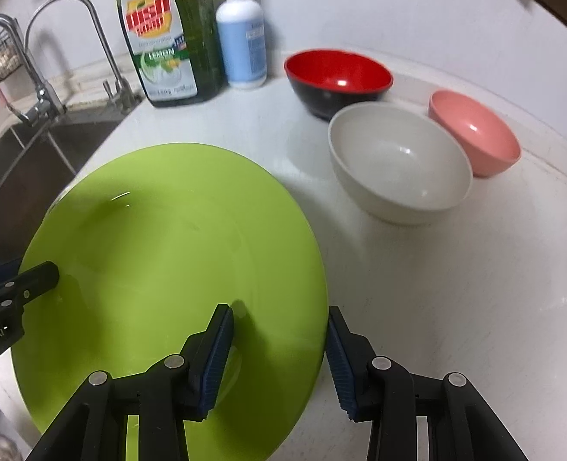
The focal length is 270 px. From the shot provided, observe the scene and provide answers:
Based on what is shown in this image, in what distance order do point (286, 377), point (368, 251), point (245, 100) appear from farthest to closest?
point (245, 100) → point (368, 251) → point (286, 377)

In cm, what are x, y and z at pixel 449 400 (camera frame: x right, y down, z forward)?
(4.8, 4.7, 5.3)

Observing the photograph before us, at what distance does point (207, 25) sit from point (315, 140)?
20.2cm

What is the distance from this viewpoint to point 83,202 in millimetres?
155

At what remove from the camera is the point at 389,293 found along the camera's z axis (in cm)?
18.4

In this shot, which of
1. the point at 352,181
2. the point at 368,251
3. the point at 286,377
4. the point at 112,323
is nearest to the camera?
the point at 286,377

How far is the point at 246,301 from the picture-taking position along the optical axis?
120mm

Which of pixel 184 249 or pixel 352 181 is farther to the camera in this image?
pixel 352 181

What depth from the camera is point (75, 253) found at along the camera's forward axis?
0.483 ft

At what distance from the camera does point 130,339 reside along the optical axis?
12.1 centimetres

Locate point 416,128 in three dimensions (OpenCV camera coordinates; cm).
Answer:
(13.0, -10.1, 22.3)

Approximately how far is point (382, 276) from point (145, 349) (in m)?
0.169

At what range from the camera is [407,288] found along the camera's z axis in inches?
7.29

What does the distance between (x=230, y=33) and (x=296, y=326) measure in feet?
1.077

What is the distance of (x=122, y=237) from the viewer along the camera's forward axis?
0.499 feet

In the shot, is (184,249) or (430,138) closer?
(184,249)

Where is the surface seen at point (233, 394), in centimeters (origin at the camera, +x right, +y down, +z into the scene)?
(-2.1, 6.8, 9.4)

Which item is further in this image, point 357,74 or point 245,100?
point 245,100

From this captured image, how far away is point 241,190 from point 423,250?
0.157 meters

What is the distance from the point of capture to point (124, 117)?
1.170 ft

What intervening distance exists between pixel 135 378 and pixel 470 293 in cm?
23.5

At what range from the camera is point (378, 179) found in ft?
0.794

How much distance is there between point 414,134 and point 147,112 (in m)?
0.350
